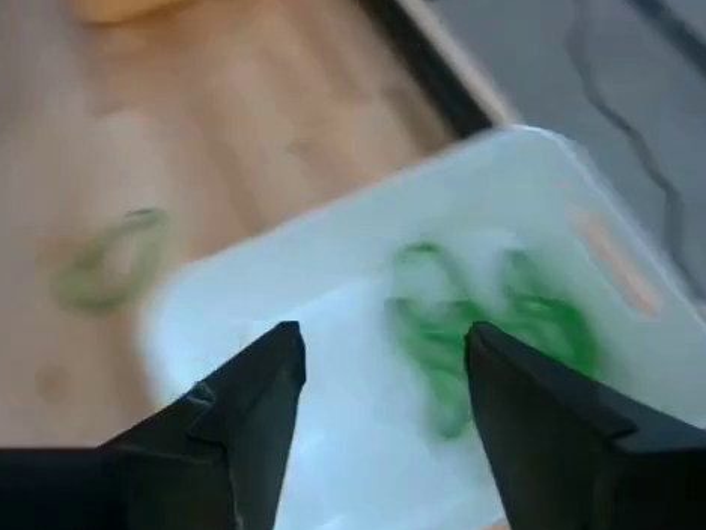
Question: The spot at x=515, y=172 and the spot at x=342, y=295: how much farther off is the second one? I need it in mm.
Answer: 44 millimetres.

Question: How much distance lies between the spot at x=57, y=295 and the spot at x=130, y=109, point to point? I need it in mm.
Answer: 137 millimetres.

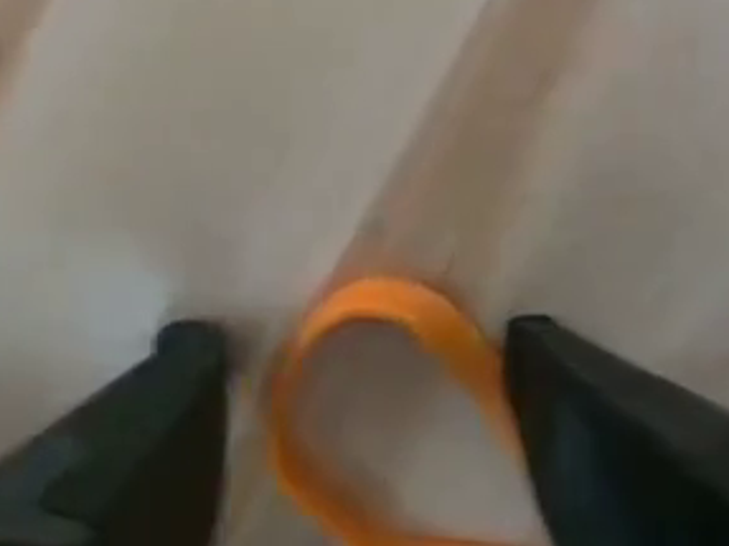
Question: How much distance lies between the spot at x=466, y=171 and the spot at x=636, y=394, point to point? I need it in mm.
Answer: 29 millimetres.

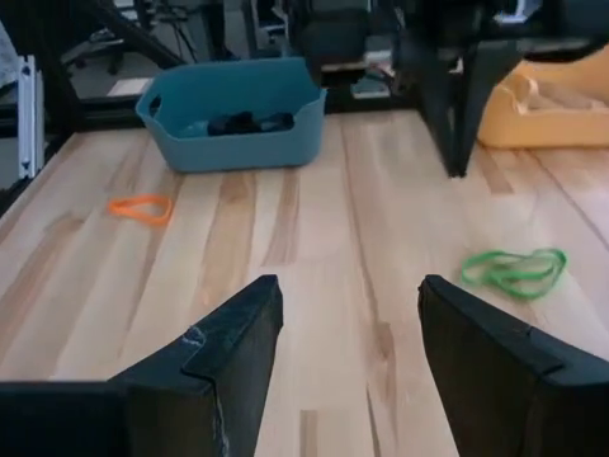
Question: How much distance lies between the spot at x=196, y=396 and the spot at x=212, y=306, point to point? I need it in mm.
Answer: 290 millimetres.

